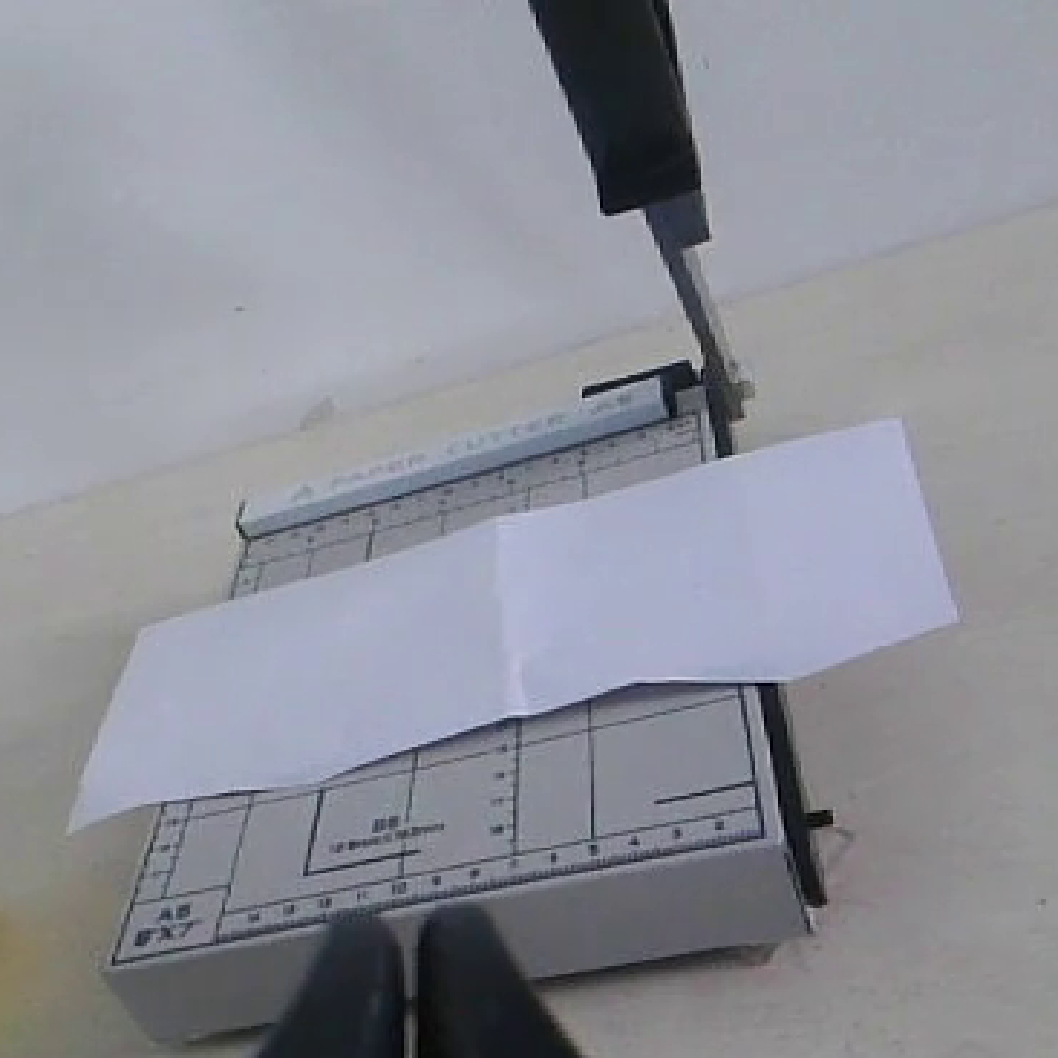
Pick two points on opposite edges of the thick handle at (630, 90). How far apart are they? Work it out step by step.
Physical size ≈ 2.0 cm
Edges: (572, 110), (679, 74)
Size in the image = sqrt((679 - 572)^2 + (110 - 74)^2) = 113 px
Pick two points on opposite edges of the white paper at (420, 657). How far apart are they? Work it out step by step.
Physical size ≈ 26.1 cm
Edges: (95, 742), (929, 525)
Size in the image = sqrt((929 - 95)^2 + (742 - 525)^2) = 862 px
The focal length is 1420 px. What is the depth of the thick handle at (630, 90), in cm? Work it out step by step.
Distance from the camera = focal length * physical size / size in the image = 1420 * 2.0 / 113 = 25.1 cm
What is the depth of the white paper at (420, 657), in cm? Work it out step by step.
Distance from the camera = focal length * physical size / size in the image = 1420 * 26.1 / 862 = 43.0 cm
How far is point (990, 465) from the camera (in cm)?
45.6
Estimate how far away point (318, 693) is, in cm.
42.5
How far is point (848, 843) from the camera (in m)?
0.358
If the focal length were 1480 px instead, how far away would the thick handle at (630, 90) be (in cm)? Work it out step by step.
Distance from the camera = focal length * physical size / size in the image = 1480 * 2.0 / 113 = 26.2 cm
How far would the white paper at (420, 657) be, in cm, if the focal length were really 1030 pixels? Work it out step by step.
Distance from the camera = focal length * physical size / size in the image = 1030 * 26.1 / 862 = 31.2 cm
